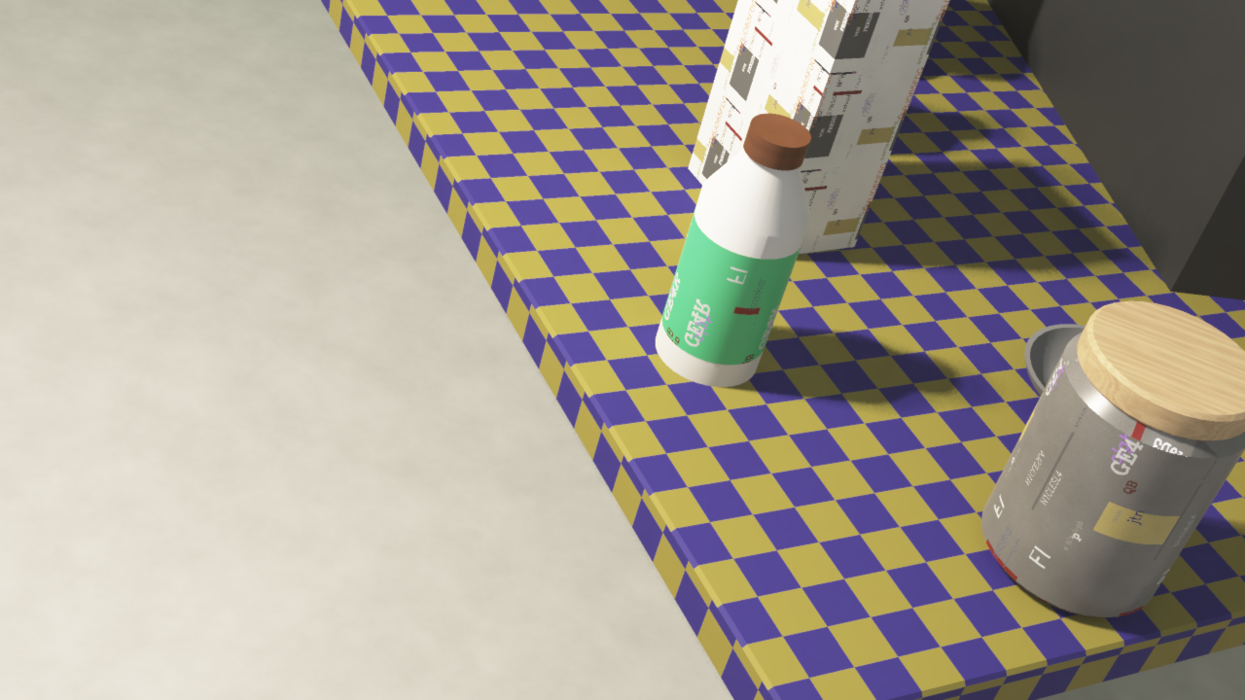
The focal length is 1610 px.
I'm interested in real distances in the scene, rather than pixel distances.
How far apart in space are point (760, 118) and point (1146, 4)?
1.401 feet

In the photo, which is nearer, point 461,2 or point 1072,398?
point 1072,398

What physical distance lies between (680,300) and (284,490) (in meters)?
0.826

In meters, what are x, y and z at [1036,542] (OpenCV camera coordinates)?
(0.191, 0.088, 0.743)

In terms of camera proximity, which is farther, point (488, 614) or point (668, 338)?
point (488, 614)

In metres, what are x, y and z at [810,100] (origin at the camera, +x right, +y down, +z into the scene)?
(0.102, -0.136, 0.877)

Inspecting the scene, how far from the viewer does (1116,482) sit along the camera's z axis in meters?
0.705

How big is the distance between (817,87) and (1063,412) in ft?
0.808

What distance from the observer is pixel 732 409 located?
820 mm

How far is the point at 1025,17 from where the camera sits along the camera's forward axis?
123.8 centimetres

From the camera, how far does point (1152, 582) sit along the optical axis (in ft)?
2.452

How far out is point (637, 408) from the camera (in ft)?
2.635

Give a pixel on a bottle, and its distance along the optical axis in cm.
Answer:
(737, 258), 78.2 cm

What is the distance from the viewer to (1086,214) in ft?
3.495

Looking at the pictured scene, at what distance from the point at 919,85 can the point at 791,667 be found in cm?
58.7

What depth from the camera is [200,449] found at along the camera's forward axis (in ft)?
5.121

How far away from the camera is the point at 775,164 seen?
76.3 centimetres

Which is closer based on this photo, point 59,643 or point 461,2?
point 461,2
